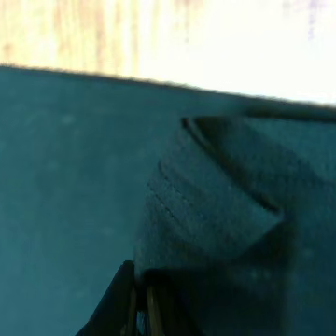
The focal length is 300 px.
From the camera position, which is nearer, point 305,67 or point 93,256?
point 305,67

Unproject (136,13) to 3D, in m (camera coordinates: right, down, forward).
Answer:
(-0.014, -0.071, 0.137)

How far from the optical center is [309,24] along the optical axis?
0.11m

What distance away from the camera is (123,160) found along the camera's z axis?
0.15m

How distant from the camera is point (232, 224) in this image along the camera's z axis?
132mm

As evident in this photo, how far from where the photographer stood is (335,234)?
0.12 metres

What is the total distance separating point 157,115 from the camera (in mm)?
142

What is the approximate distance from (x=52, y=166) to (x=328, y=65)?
0.490 ft

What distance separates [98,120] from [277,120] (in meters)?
0.09

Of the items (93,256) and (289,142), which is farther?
(93,256)

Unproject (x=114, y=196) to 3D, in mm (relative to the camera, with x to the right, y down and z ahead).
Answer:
(-29, 15, 161)

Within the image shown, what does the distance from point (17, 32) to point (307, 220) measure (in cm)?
18.7

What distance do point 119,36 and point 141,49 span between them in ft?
0.05

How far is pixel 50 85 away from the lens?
17.0cm

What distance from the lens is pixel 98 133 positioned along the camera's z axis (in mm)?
159

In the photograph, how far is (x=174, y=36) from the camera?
131 millimetres

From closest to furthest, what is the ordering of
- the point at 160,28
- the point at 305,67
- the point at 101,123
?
the point at 305,67
the point at 160,28
the point at 101,123
